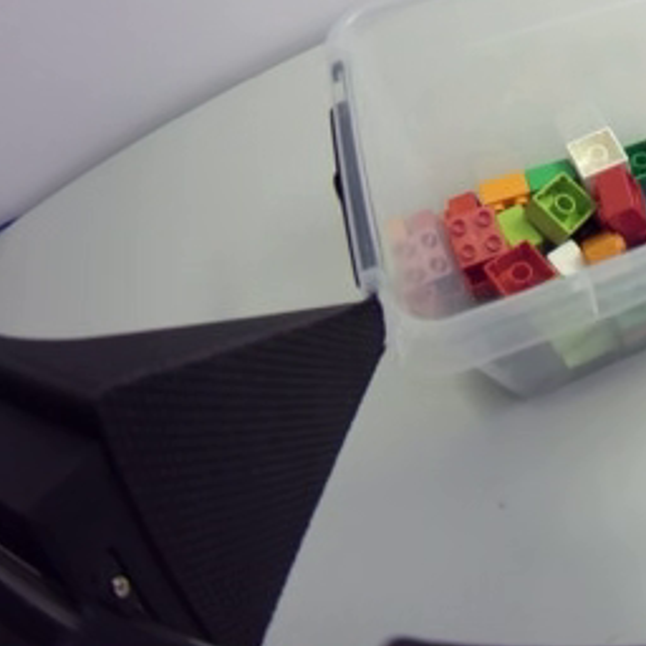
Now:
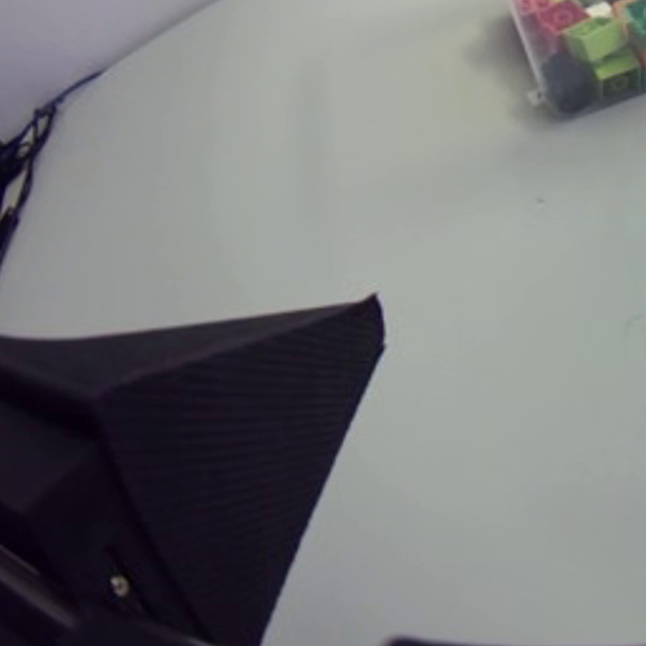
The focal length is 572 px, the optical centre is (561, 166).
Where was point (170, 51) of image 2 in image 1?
[80, 212]
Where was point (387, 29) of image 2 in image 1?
[310, 230]
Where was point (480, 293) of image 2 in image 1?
[442, 603]
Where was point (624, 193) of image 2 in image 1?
[599, 492]
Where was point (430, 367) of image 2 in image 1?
out of view
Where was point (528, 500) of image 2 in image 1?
out of view
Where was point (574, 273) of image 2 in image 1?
[544, 587]
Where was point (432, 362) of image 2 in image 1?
out of view
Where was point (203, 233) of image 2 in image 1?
hidden
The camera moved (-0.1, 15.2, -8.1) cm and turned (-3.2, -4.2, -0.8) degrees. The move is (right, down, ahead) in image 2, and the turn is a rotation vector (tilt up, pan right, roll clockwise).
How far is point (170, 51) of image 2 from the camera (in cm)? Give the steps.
Match in image 1: (80, 212)
Lens distortion: too large to triangulate
Estimated depth ≈ 55.4 cm
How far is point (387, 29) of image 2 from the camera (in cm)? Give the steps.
Match in image 1: (310, 230)
Lens distortion: too large to triangulate
Estimated depth ≈ 50.3 cm
